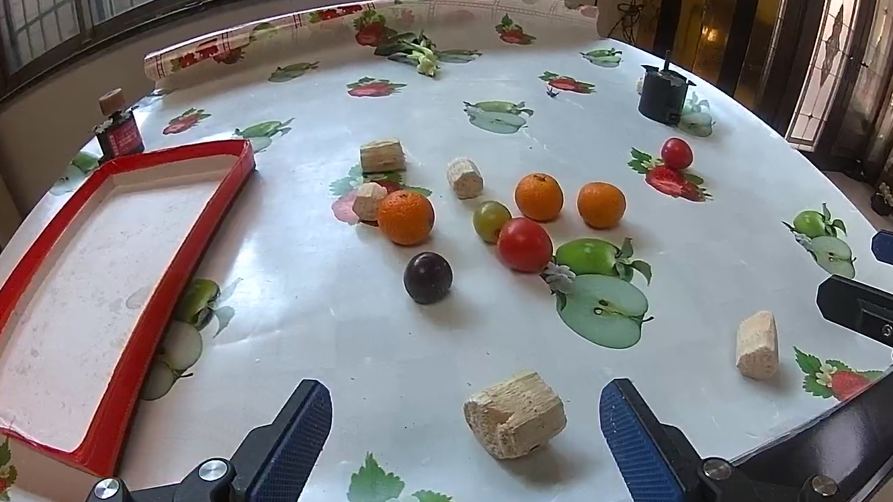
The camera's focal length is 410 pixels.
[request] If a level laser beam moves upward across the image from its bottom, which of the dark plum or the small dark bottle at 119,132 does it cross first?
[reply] The dark plum
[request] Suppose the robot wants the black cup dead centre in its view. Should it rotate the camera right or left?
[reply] Right
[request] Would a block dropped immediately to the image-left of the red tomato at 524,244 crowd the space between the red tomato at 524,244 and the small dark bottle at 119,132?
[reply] Yes
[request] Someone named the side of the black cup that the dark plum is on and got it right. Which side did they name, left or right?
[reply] Left
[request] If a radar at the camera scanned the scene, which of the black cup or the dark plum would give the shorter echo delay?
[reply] The dark plum
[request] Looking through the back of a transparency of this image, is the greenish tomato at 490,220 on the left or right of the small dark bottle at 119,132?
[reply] Left
